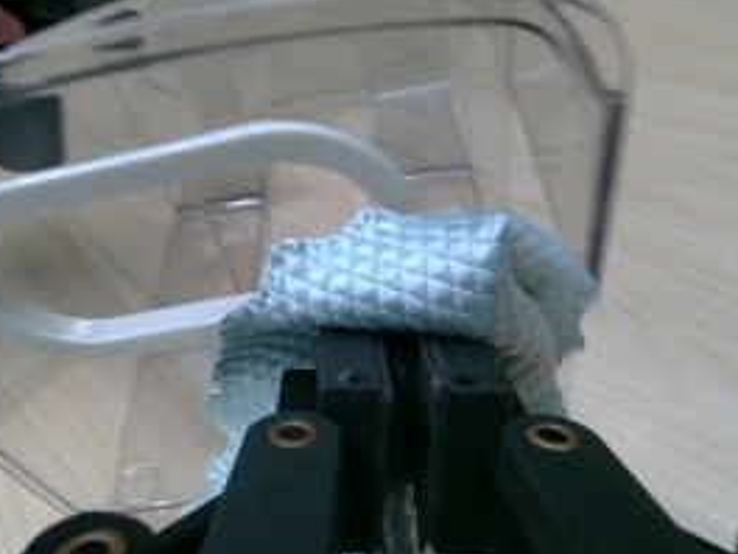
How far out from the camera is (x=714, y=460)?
18.0 centimetres

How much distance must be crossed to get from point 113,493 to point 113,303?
0.09 meters

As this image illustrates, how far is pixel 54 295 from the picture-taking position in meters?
0.27

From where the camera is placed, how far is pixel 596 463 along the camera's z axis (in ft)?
0.22

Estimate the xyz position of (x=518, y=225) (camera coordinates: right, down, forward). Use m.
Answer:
(0.022, -0.008, 0.094)

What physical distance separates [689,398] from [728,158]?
0.412 feet

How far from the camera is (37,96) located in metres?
0.16

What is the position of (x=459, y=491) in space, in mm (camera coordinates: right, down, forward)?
(11, 26, 75)

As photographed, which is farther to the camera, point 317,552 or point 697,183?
point 697,183

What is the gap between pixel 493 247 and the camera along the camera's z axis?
89 millimetres

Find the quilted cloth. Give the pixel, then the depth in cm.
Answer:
(417, 283), 8.8 cm

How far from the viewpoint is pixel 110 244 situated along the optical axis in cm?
29.2

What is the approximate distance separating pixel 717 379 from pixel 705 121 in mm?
142

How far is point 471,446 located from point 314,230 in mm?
209

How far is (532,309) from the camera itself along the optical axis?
9.8cm

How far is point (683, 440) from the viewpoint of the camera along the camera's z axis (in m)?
0.18

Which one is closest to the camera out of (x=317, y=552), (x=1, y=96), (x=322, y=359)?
(x=317, y=552)

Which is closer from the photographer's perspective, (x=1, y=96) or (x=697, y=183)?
(x=1, y=96)
